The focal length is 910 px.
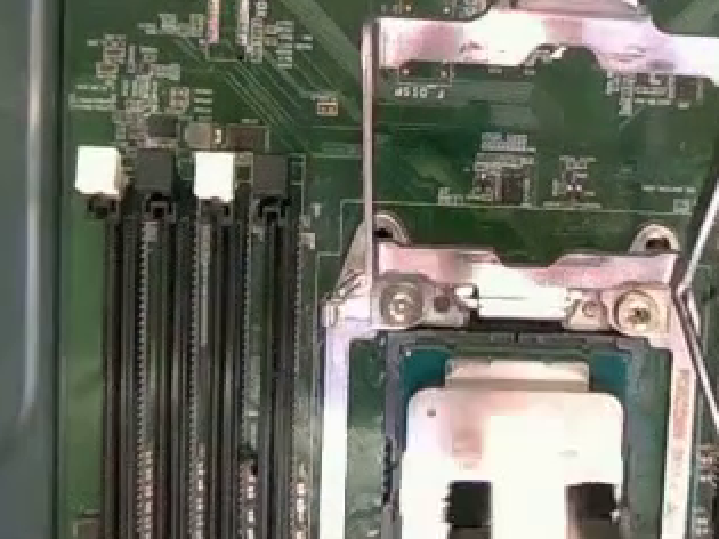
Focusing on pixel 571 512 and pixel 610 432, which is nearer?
pixel 571 512

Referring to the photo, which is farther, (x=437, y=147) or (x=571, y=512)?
(x=437, y=147)

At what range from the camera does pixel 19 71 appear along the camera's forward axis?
17.1 centimetres

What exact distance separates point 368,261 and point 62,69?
7.0 cm

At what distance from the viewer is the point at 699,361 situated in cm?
17.8

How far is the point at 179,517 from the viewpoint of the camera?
0.193 m

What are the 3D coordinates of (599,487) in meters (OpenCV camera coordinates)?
(0.040, 0.036, 0.151)

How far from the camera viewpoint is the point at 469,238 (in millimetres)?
181

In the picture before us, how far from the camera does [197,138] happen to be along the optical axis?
0.592 feet

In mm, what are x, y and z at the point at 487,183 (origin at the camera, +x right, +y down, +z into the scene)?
(26, -17, 179)

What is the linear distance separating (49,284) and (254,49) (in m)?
0.060

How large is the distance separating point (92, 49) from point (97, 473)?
0.084m

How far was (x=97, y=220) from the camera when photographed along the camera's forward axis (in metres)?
0.173

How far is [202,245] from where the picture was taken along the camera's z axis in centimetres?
18.2

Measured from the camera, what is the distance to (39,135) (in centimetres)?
17.9

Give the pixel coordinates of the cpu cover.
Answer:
(537, 46)

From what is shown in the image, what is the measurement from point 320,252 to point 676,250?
7.2cm

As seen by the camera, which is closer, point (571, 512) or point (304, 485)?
point (571, 512)
